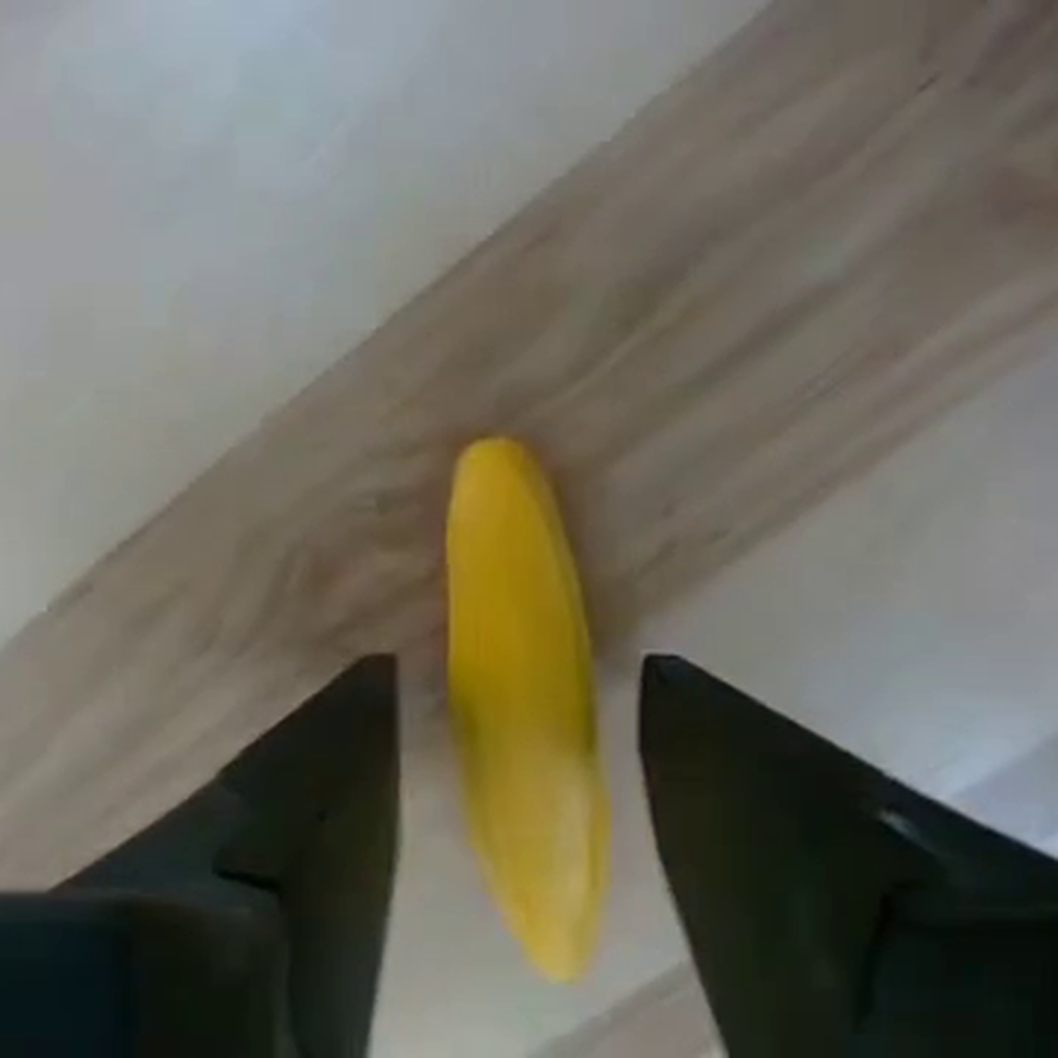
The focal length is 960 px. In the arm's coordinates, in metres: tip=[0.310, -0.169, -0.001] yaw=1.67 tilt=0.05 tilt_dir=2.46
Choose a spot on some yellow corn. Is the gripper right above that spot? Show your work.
Yellow corn: at (527, 706)
Going straight down, the gripper lands at: (520, 706)
Error right in the picture ≈ -0.001 m
Error up in the picture ≈ 0.004 m
Picture right, in the arm's axes = (cos(yaw), sin(yaw)) = (cos(1.67), sin(1.67)) = (-0.099, 0.995)
Picture up, in the arm's axes = (-sin(yaw), cos(yaw)) = (-0.995, -0.099)
Move = error right × picture right + error up × picture up = -0.001 × (-0.099, 0.995) + 0.004 × (-0.995, -0.099) = (-0.004, -0.001) m
Goal = tip + move = (0.310, -0.169) + (-0.004, -0.001) = (0.306, -0.170) m
Distance to move = √((-0.004)² + (-0.001)²) = 0.004 m
Lined up (within 0.02 m)? 0.004 < 0.02, so yes
